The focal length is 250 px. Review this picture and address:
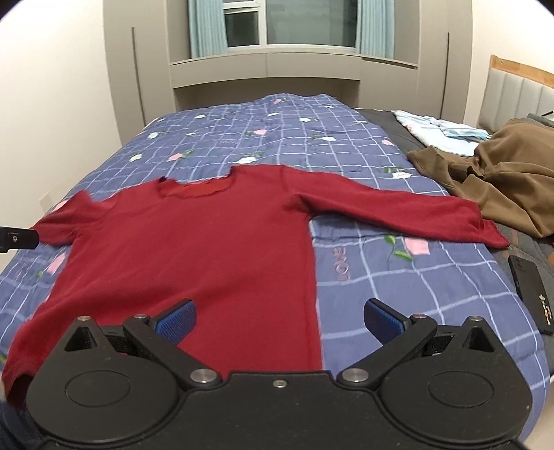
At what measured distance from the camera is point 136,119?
1603 millimetres

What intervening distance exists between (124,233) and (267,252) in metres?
0.242

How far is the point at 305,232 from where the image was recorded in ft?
1.113

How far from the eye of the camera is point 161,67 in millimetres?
1389

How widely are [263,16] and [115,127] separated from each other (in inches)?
62.27

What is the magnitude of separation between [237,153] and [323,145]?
22.6 centimetres

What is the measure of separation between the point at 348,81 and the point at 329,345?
1.889m

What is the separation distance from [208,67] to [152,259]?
1.670 metres

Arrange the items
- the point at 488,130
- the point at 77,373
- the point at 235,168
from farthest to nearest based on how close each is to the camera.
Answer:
the point at 488,130 > the point at 235,168 > the point at 77,373

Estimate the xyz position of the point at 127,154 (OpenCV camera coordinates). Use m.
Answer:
(-0.508, -0.277, 0.721)

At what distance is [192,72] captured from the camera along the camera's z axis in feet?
4.768

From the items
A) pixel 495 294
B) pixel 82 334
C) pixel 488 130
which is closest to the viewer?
pixel 82 334

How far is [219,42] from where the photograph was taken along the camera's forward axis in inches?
63.97

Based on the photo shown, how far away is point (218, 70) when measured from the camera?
1.463 meters

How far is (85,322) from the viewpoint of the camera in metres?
0.069

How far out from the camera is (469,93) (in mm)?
1443

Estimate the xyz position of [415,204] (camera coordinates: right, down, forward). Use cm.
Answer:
(22.7, -5.5, 39.3)

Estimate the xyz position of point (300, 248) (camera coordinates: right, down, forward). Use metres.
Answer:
(0.024, 0.013, 0.314)

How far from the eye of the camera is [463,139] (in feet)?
2.819

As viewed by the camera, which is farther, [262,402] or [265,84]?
[265,84]

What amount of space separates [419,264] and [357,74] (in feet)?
5.586

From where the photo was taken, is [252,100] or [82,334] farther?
[252,100]

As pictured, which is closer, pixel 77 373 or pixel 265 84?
pixel 77 373
